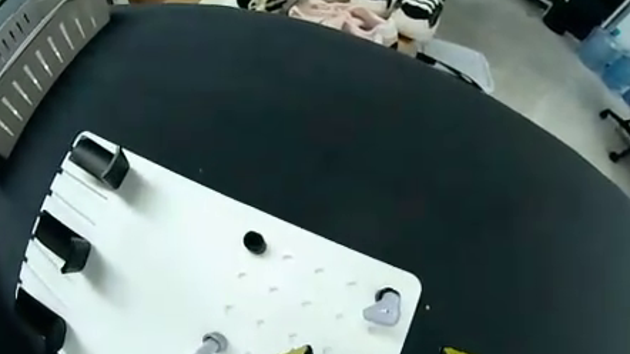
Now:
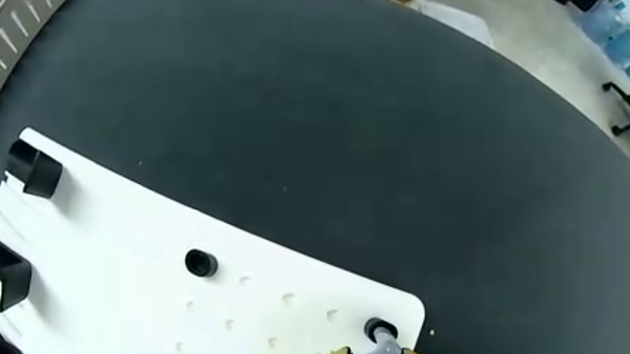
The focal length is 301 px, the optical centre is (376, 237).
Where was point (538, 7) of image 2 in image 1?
[536, 39]
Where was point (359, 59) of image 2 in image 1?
[373, 98]
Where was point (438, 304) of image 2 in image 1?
[434, 285]
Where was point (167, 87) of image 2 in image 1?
[221, 111]
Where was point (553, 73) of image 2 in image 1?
[552, 104]
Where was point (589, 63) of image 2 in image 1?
[587, 92]
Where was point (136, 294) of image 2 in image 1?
[193, 267]
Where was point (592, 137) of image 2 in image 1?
[573, 160]
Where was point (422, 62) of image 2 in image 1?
[421, 100]
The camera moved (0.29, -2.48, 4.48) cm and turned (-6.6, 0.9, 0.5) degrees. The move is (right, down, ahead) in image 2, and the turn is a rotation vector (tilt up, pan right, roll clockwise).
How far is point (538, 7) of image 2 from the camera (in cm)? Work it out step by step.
Match in image 1: (536, 39)
Lens distortion: too large to triangulate
Depth by eye ≈ 145.3 cm
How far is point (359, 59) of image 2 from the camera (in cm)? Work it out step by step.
Match in image 1: (373, 98)
Lens distortion: too large to triangulate
Depth by eye ≈ 15.4 cm
